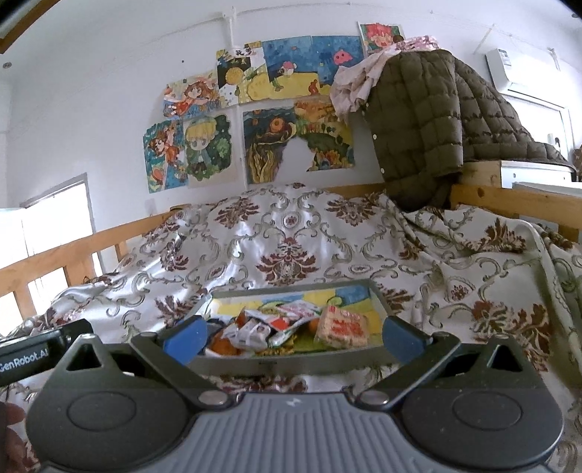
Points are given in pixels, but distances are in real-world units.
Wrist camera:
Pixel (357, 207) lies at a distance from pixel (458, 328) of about 60 cm.
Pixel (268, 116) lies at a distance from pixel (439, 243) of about 101 cm.
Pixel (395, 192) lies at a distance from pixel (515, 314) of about 73 cm.
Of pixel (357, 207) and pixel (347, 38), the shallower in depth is pixel (357, 207).
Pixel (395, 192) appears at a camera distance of 98 cm.
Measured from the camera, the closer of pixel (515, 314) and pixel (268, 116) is pixel (515, 314).
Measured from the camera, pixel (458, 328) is 35 cm away.
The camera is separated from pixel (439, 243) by 64 cm.
